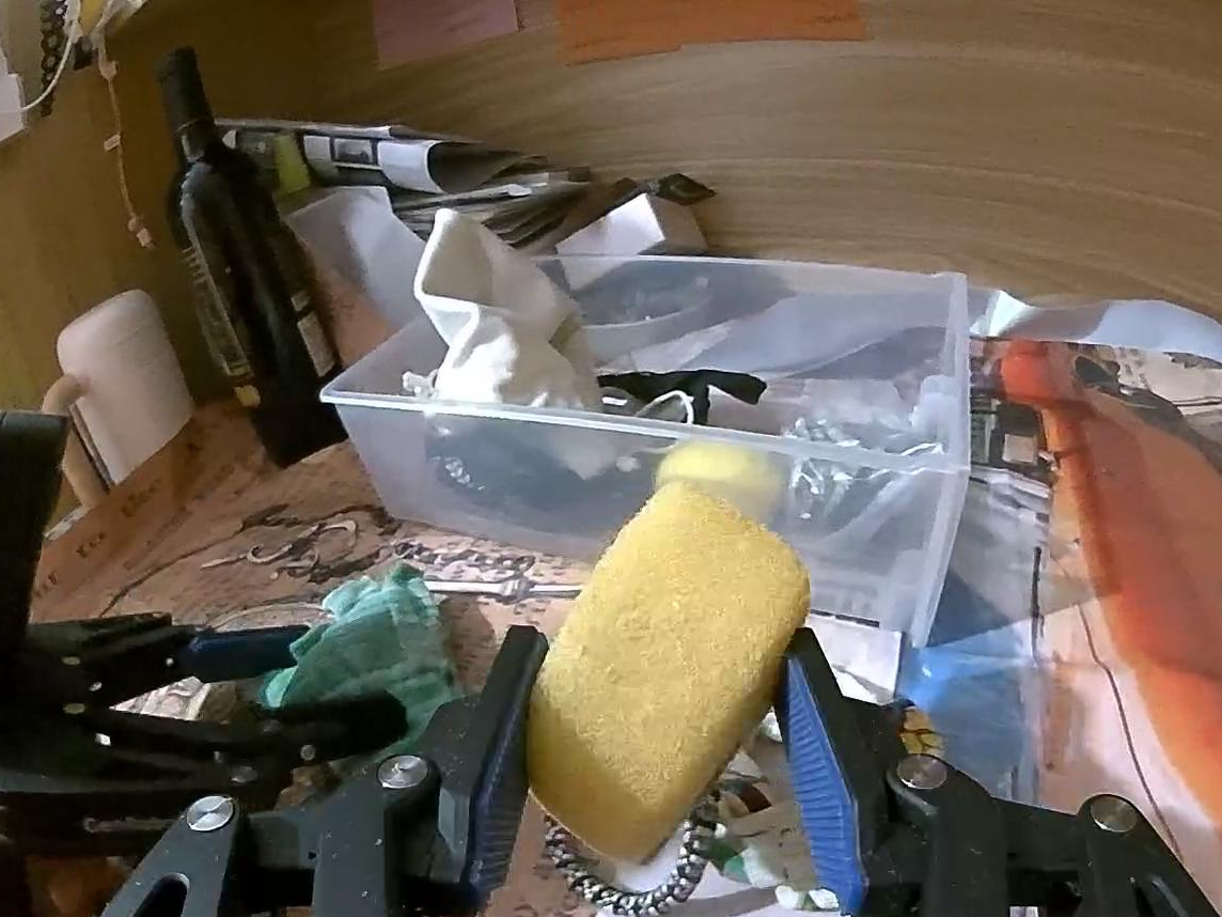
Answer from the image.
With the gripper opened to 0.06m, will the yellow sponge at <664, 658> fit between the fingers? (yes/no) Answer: Yes
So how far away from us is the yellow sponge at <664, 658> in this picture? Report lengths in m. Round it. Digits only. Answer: 0.10
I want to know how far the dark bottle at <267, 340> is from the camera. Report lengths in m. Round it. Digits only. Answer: 0.35
